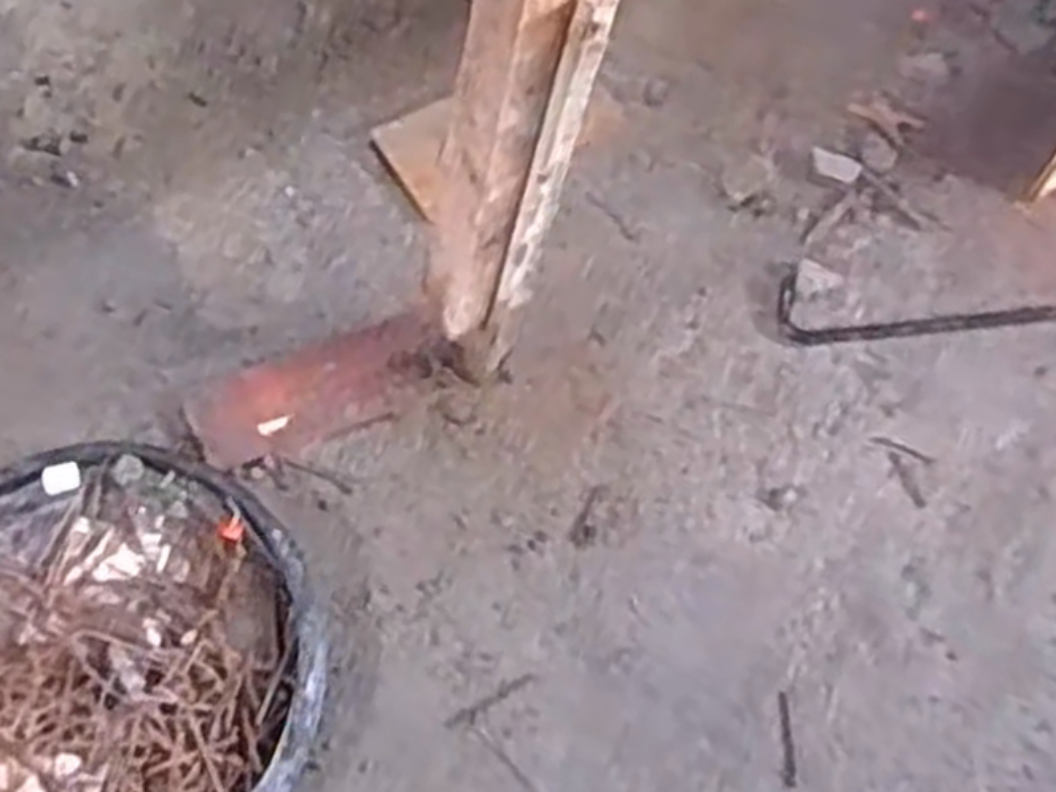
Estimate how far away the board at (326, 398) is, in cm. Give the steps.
Endpoints: (192, 439), (438, 351)
Real size ≈ 32.9 cm
Apparent size = sqrt((438 - 192)^2 + (439 - 351)^2) = 261 px
Focal length ≈ 1250 px
Depth = focal length * real size / apparent size = 1250 * 32.9 / 261 = 157.6 cm
